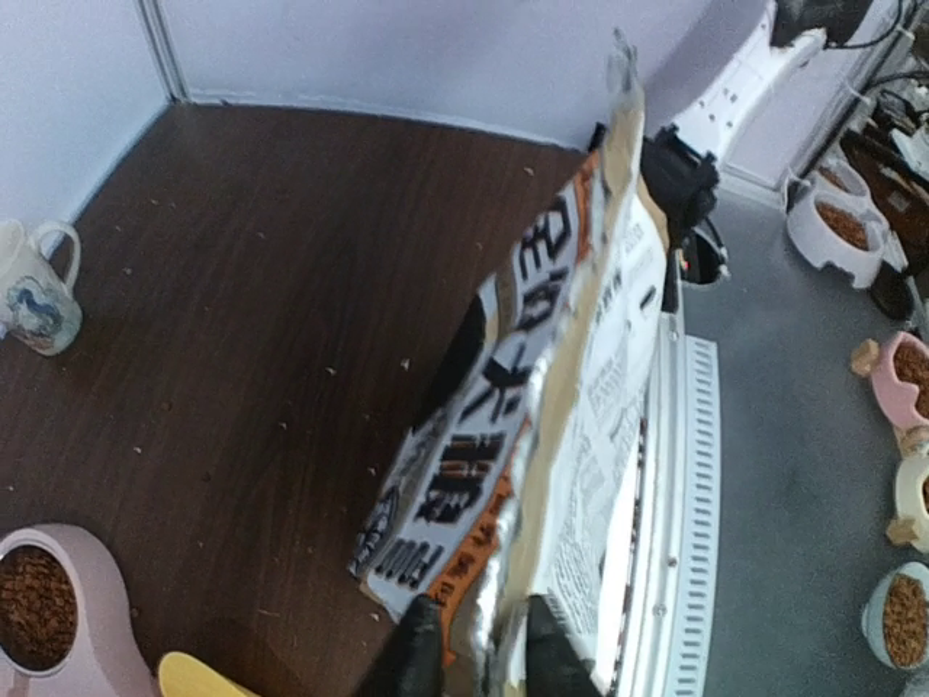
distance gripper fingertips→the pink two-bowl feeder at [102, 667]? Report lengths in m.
0.375
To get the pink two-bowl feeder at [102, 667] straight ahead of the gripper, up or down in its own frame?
down
